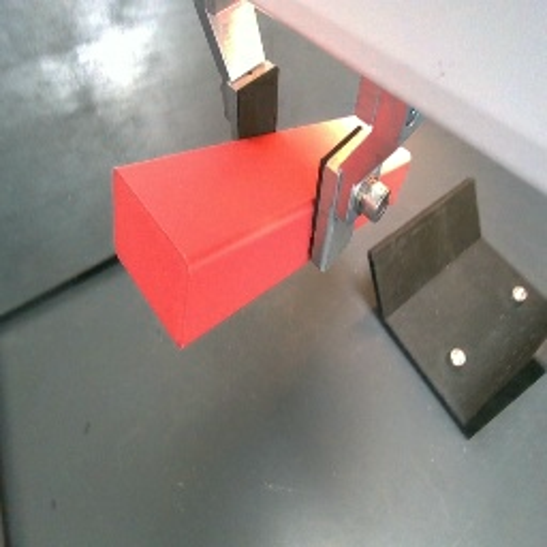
Estimate the camera's range to the point at column 90, row 180. Answer: Maybe 25.6 cm.
So how far away from us is the point at column 385, row 242 in this picture? Answer: I'd estimate 24.1 cm.
What's the distance from my viewpoint to the point at column 362, row 186? Answer: Roughly 11.4 cm.
need distance the point at column 26, row 86 to the point at column 90, row 180 Answer: Just about 6.2 cm.
In three-dimensional space, how far apart are the point at column 291, row 522 and the point at column 60, row 148? Answer: About 25.0 cm.
distance camera the point at column 291, row 522 Answer: Depth: 18.8 cm.
What's the range from the camera to the point at column 60, row 148? Answer: Somewhere near 24.7 cm.
